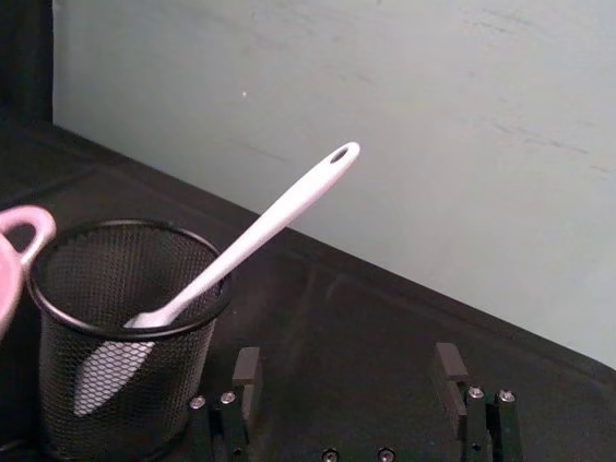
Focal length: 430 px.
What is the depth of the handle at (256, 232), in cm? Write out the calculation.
Actual size: about 13.1 cm
Opposite edges: (158, 317), (358, 146)
Size in pixels = sqrt((358 - 158)^2 + (317 - 146)^2) = 263 px
Depth = focal length * actual size / size in pixels = 430 * 13.1 / 263 = 21.4 cm
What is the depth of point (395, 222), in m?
0.765
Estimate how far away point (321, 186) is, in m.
0.199
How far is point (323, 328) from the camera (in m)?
0.357
